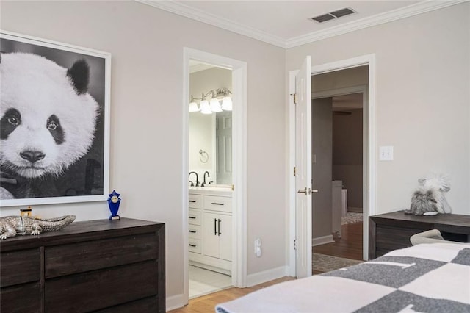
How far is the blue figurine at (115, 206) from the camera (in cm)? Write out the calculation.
Edges: (114, 190), (114, 219)
Physical span ≈ 20.7 cm
Span in the image = 219 - 190 = 29 px
Focal length ≈ 410 px
Distance = focal length * physical span / span in the image = 410 * 20.7 / 29 = 292.7 cm
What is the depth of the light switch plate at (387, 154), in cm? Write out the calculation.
Edges: (386, 145), (386, 160)
Physical span ≈ 13.2 cm
Span in the image = 160 - 145 = 15 px
Distance = focal length * physical span / span in the image = 410 * 13.2 / 15 = 360.8 cm
